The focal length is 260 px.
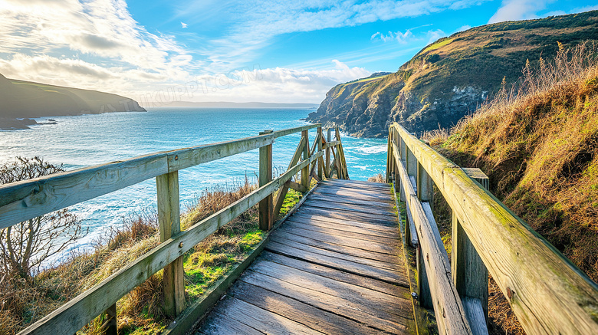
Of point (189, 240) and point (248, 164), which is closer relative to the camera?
point (189, 240)

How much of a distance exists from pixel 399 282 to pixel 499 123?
416 centimetres

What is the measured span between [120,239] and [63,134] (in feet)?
168

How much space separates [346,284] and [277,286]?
2.18ft

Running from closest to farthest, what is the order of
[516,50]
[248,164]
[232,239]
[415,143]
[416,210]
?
[416,210]
[415,143]
[232,239]
[248,164]
[516,50]

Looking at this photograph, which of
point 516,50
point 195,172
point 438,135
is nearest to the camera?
point 438,135

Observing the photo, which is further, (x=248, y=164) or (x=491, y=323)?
(x=248, y=164)

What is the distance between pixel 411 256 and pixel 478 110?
18.7 ft

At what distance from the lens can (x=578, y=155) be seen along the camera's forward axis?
301cm

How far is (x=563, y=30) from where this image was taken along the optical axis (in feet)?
105

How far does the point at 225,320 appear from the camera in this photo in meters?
2.12

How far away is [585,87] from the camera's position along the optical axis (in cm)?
364

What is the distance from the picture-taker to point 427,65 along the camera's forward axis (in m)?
42.8

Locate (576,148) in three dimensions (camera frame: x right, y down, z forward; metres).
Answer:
(3.19, -0.22, 3.00)

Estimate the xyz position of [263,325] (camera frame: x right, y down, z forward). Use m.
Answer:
(-0.28, 1.25, 2.06)

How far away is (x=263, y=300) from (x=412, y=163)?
2.26 meters

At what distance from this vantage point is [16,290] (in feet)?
8.64

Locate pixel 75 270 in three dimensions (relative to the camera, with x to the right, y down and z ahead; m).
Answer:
(-3.09, 1.43, 3.60)

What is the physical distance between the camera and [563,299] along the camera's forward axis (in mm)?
436

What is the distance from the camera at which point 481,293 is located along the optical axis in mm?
1145

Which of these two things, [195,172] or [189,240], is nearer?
[189,240]

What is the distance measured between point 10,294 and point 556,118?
7191mm

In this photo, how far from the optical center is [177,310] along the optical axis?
199 centimetres
